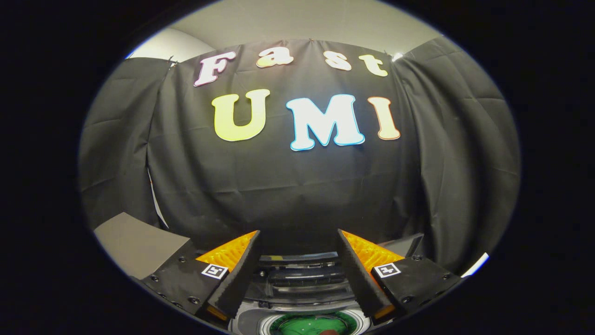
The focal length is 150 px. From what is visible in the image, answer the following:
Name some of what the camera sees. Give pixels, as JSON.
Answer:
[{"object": "washing machine", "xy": [302, 284]}]

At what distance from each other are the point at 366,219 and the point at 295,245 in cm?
42.4

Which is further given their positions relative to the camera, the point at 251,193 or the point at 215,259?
the point at 251,193

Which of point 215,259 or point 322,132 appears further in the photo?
point 322,132

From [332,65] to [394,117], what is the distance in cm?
51.0

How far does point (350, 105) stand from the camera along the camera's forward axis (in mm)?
661

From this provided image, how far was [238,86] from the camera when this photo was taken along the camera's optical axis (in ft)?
2.19

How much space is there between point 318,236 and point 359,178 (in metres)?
0.40

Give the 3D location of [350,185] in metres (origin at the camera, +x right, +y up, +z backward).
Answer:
(0.236, -0.064, -0.714)

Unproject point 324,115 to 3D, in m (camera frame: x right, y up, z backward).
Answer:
(0.107, 0.321, -0.671)

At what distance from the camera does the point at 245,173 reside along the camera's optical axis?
2.303 ft

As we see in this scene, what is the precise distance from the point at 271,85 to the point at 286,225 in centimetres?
84.4

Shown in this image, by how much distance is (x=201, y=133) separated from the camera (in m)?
0.66

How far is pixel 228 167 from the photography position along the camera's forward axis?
69.7 cm

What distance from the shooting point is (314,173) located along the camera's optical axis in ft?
2.30

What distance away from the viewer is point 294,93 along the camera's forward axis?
673mm

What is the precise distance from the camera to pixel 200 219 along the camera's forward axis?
2.297 ft
